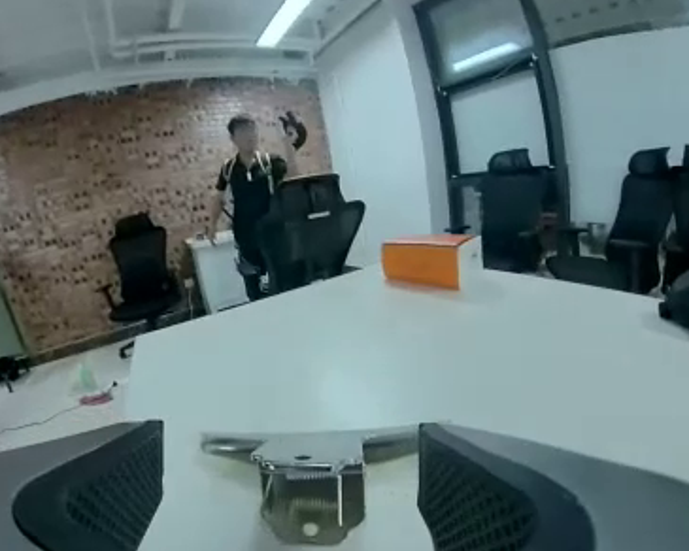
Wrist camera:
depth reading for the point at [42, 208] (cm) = 154
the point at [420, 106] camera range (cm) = 215
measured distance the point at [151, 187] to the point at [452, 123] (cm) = 270
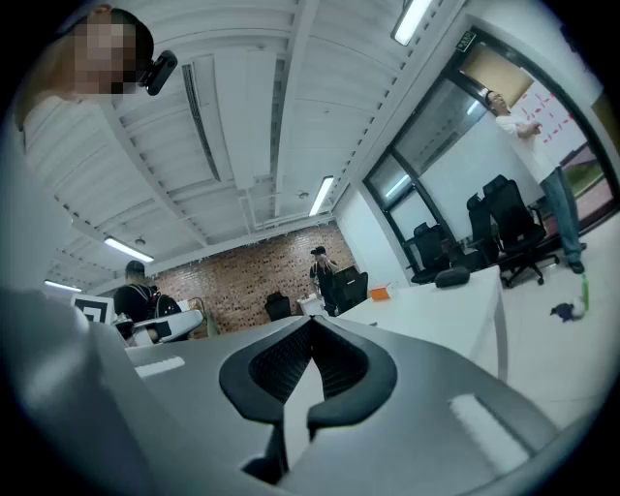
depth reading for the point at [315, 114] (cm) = 149
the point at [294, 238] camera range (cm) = 361
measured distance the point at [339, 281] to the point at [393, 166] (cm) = 229
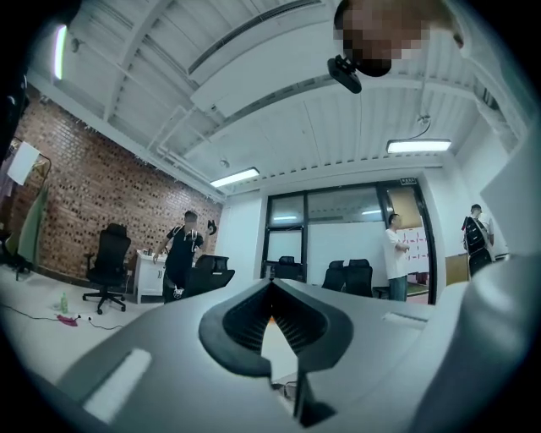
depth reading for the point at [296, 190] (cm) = 286
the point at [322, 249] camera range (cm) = 227
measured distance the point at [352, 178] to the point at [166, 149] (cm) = 349
